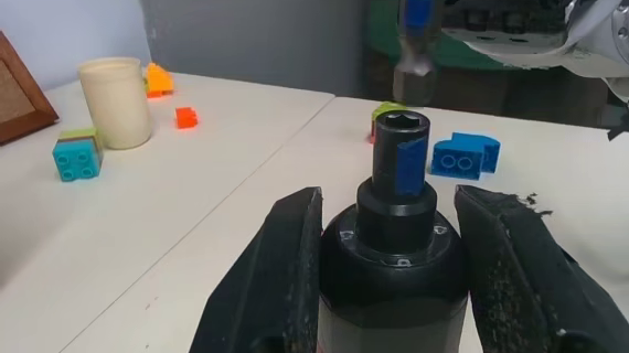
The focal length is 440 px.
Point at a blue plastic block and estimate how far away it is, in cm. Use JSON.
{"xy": [77, 159], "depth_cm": 40.3}
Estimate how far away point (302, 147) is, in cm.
48.4
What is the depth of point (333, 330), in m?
0.088
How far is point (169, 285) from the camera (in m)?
0.296
